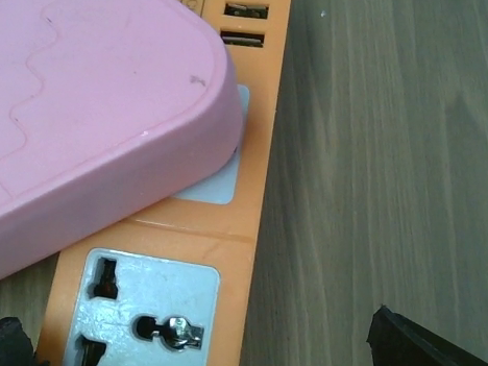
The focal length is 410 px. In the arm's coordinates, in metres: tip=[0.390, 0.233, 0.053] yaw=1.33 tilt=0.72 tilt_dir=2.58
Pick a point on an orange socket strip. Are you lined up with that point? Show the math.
Orange socket strip: at (215, 236)
Spot straight below the gripper: (201, 338)
Offset right in the image ≈ 0.003 m
Offset up in the image ≈ 0.024 m
Image right, in the arm's axes = (cos(yaw), sin(yaw)) = (cos(1.33), sin(1.33)) = (0.238, 0.971)
Image up, in the arm's axes = (-sin(yaw), cos(yaw)) = (-0.971, 0.238)
Move = offset right × image right + offset up × image up = 0.003 × (0.238, 0.971) + 0.024 × (-0.971, 0.238) = (-0.023, 0.009) m
Goal = tip + move = (0.390, 0.233) + (-0.023, 0.009) = (0.367, 0.242) m
Distance to move = √((-0.023)² + 0.009²) = 0.025 m
Lined up (within 0.02 m)? 0.025 ≥ 0.02, so no
